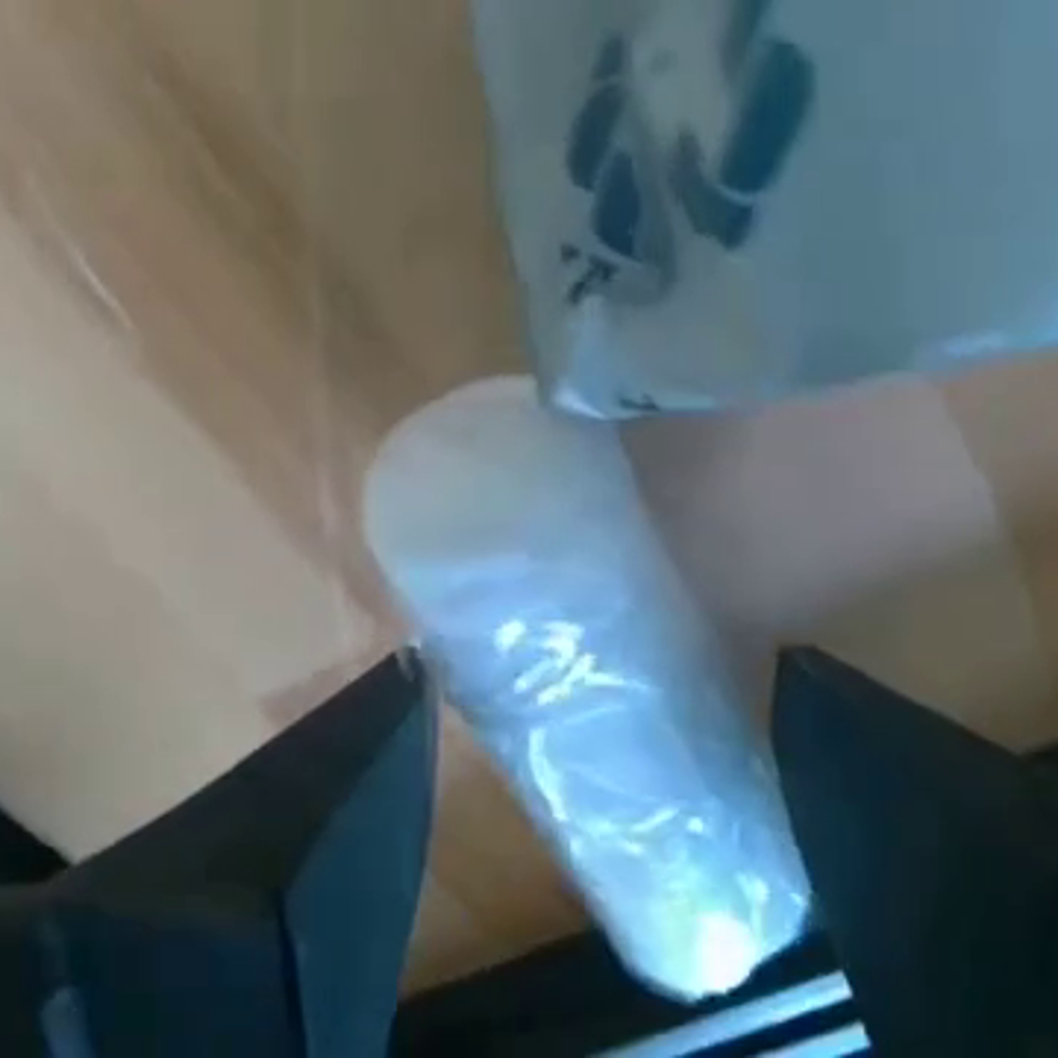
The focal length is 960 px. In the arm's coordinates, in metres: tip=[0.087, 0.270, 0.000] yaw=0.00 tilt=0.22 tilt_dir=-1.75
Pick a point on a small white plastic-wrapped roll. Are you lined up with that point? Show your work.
Small white plastic-wrapped roll: at (568, 642)
Where the gripper would land: (627, 691)
Offset right in the image ~ -0.007 m
Offset up in the image ~ 0.008 m
Image right, in the arm's axes = (cos(yaw), sin(yaw)) = (cos(0.00), sin(0.00)) = (1.000, 0.000)
Image up, in the arm's axes = (-sin(yaw), cos(yaw)) = (0.000, 1.000)
Move = offset right * image right + offset up * image up = -0.007 * (1.000, 0.000) + 0.008 * (0.000, 1.000) = (-0.007, 0.008) m
Goal = tip + move = (0.087, 0.270) + (-0.007, 0.008) = (0.080, 0.278) m
Length of the move = sqrt((-0.007)**2 + 0.008**2) = 0.011 m
Lined up (within 0.02 m)? 0.011 < 0.02, so yes
